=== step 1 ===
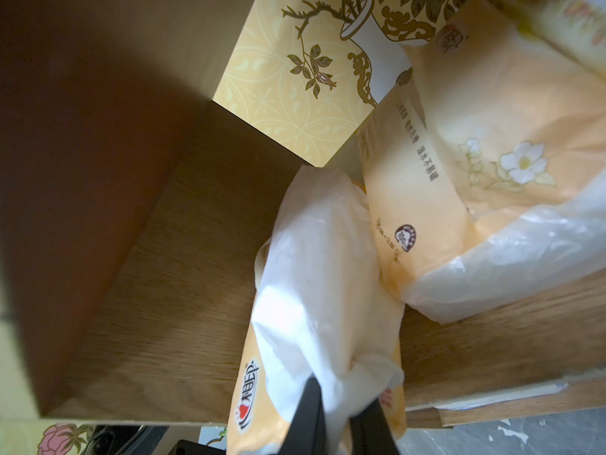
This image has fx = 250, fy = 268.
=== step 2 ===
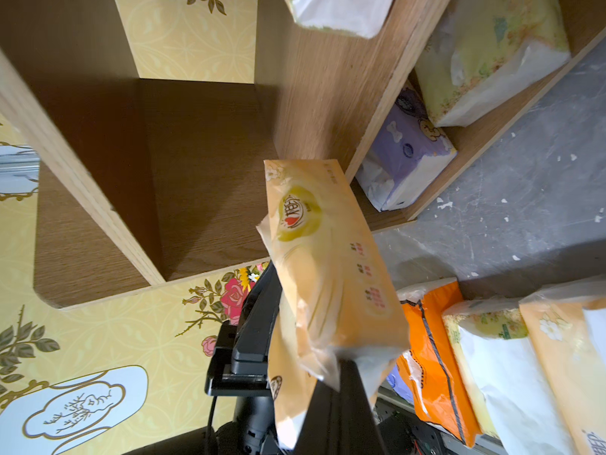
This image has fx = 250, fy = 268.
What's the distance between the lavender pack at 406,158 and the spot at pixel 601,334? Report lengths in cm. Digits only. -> 19.4
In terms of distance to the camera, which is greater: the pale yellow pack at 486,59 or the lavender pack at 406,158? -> lavender pack
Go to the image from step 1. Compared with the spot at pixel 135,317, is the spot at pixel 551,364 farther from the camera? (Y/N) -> N.
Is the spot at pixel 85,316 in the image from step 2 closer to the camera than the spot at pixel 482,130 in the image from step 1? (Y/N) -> N.
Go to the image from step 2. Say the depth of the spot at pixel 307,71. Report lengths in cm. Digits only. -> 22.8
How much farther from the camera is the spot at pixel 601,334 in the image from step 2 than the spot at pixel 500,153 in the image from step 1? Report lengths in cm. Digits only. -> 6.2
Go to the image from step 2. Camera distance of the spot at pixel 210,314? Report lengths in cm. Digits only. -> 73.0
